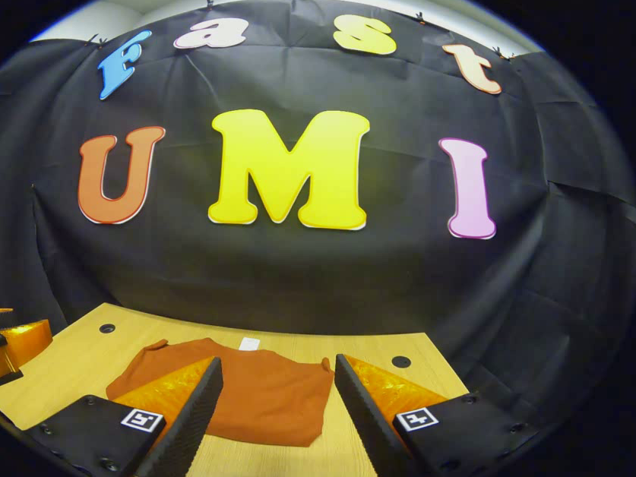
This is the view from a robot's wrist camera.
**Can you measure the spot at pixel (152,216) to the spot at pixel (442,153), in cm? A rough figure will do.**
74 cm

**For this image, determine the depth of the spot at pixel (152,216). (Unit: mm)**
491 mm

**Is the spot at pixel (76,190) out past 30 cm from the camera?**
yes

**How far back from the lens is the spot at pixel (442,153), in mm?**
535 mm

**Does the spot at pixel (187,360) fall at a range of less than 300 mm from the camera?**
no

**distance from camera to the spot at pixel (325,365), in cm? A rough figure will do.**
51 cm

